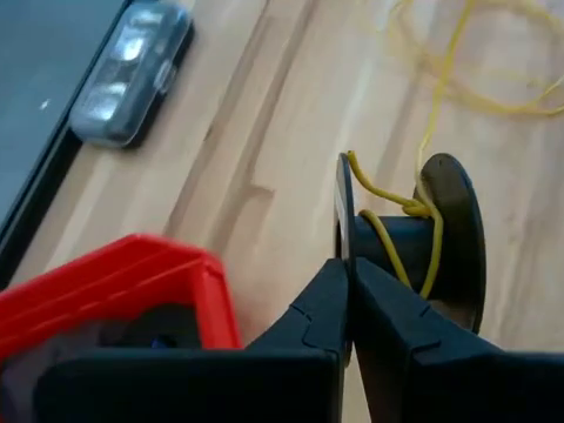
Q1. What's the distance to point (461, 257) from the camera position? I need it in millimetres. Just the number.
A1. 118

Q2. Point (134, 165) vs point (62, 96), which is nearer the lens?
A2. point (134, 165)

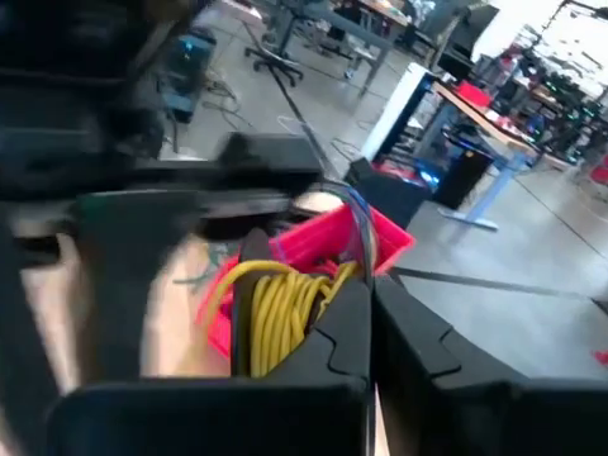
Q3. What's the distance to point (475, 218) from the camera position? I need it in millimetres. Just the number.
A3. 3385

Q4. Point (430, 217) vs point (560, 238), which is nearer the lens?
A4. point (430, 217)

